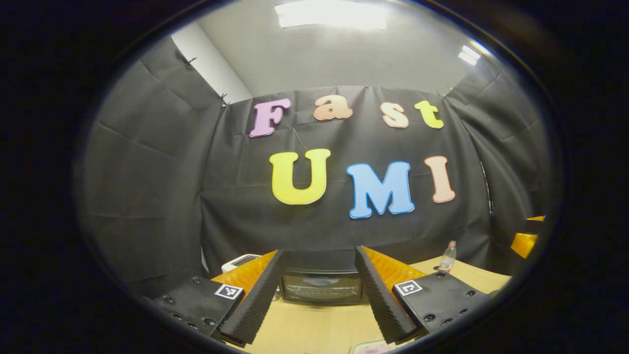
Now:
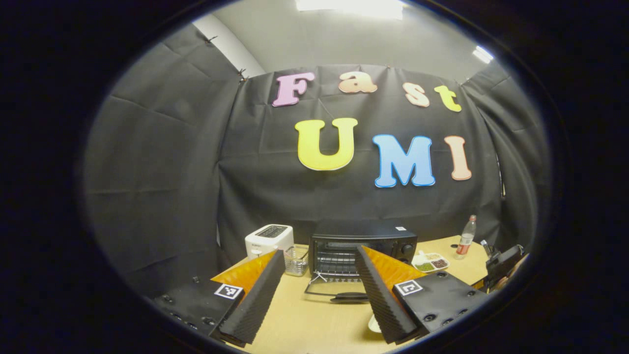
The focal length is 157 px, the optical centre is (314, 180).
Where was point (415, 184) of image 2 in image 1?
[392, 212]
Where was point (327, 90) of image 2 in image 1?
[302, 118]
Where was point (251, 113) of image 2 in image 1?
[229, 144]
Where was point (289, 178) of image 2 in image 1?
[265, 210]
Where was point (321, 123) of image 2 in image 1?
[294, 155]
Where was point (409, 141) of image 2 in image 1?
[385, 168]
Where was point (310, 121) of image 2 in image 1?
[284, 154]
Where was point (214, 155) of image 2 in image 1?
[195, 187]
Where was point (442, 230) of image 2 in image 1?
[423, 253]
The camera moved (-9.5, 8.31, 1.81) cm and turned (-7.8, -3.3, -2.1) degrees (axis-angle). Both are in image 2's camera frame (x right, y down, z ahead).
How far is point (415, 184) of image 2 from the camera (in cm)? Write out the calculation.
In image 1: (392, 212)
Lens distortion: too large to triangulate
Depth ≈ 72.7 cm
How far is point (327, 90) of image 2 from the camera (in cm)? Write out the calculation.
In image 1: (302, 118)
Lens distortion: too large to triangulate
Depth ≈ 91.3 cm
